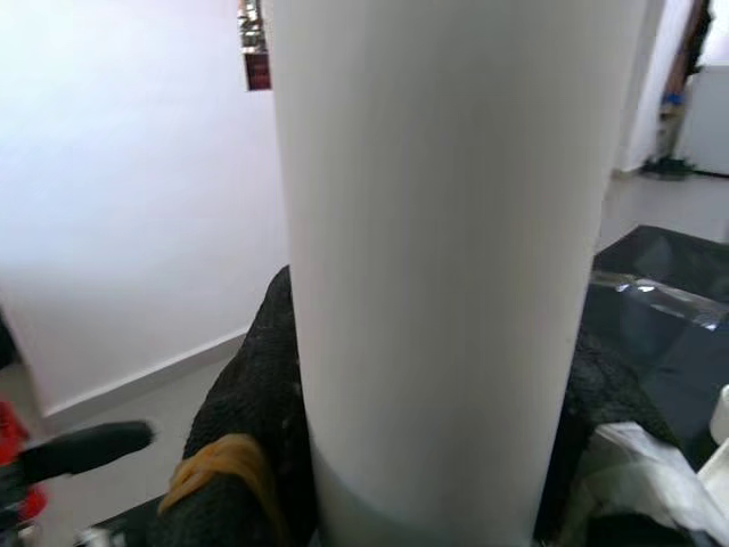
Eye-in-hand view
**what's the real distance the spot at x=589, y=55 to the spot at x=517, y=166**
1.4 centimeters

**What distance is the spot at x=517, y=166 from the camera at?**
5.2 centimeters

**What is the true 3D distance from the spot at x=590, y=108 to the spot at x=432, y=189?**
2.0 centimeters

